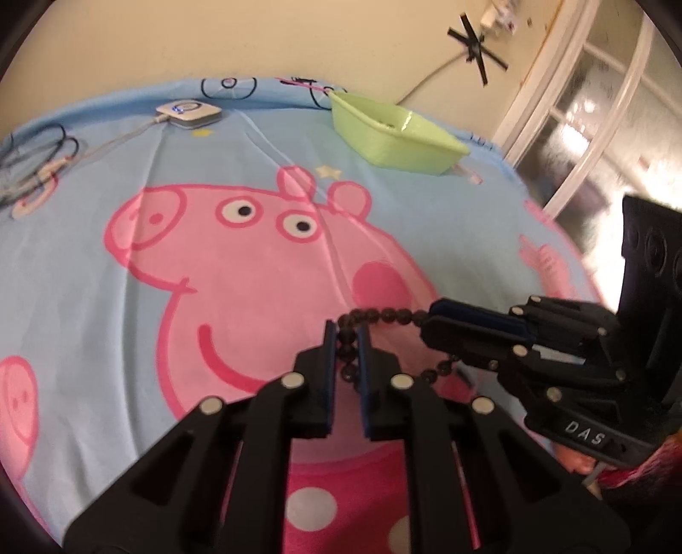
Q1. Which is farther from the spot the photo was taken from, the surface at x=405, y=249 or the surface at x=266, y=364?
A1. surface at x=405, y=249

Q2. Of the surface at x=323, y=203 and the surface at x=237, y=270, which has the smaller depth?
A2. surface at x=237, y=270

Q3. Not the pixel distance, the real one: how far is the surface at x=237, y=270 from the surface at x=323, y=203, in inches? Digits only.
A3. 3.7

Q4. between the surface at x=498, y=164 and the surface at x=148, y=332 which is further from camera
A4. surface at x=498, y=164

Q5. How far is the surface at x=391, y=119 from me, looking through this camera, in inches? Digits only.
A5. 15.0

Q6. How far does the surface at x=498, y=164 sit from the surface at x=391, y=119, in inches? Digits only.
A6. 13.2

